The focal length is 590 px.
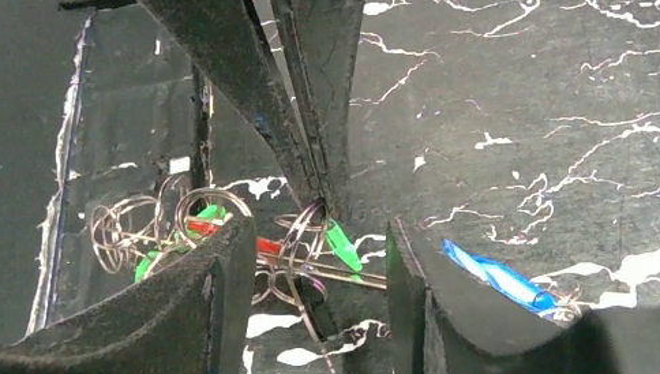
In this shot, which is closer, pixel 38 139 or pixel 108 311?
pixel 108 311

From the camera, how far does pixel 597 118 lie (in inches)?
10.46

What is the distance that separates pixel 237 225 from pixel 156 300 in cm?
4.4

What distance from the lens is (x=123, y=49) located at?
326 mm

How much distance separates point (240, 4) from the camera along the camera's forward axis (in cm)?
11.2

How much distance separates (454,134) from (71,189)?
0.604ft

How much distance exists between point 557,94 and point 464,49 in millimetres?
51

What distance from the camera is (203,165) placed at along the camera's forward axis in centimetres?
28.6

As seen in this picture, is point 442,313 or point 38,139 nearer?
point 442,313

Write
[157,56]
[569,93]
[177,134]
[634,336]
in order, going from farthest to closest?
[157,56] → [177,134] → [569,93] → [634,336]

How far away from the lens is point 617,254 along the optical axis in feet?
0.778

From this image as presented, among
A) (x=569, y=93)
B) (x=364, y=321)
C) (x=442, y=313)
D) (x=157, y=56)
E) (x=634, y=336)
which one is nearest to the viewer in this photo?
(x=634, y=336)

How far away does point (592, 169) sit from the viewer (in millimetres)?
255

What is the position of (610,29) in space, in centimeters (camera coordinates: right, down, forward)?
(14.1, -7.9, 28.7)

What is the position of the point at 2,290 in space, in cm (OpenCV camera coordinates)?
(-14.4, 4.5, 26.6)

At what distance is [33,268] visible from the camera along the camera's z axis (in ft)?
0.881

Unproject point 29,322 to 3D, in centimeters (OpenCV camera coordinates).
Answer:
(-12.8, 5.7, 25.7)

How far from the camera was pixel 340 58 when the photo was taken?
130 millimetres

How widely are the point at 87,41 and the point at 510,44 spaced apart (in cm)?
23.0

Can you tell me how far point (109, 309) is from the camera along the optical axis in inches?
3.53

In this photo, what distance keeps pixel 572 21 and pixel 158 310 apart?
0.274 metres

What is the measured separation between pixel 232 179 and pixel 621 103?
18.4 centimetres

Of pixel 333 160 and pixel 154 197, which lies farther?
pixel 154 197
